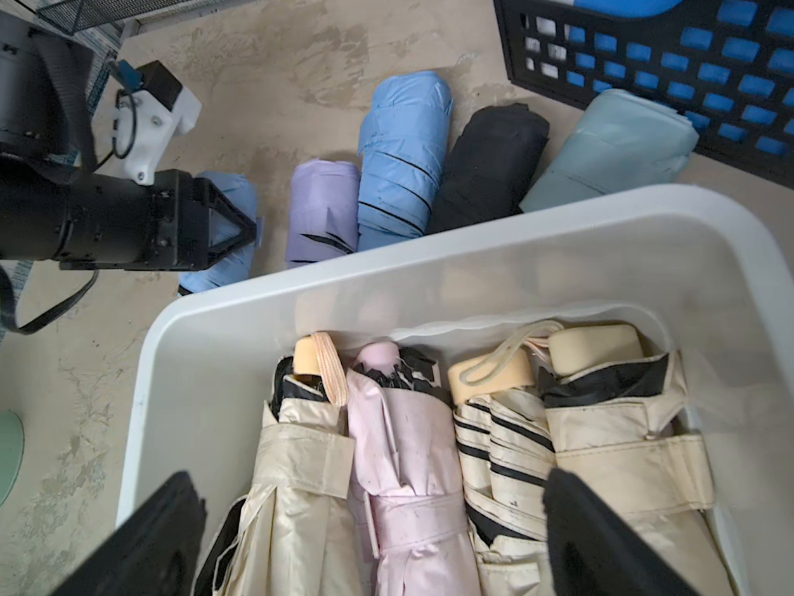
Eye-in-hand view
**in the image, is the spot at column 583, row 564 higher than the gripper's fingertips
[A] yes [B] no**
B

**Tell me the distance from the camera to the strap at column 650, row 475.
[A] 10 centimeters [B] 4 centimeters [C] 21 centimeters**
C

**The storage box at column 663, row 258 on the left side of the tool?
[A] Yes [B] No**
B

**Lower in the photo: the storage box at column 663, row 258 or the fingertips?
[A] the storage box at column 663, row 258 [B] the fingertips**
B

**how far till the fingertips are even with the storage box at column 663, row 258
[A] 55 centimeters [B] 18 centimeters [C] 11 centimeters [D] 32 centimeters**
C

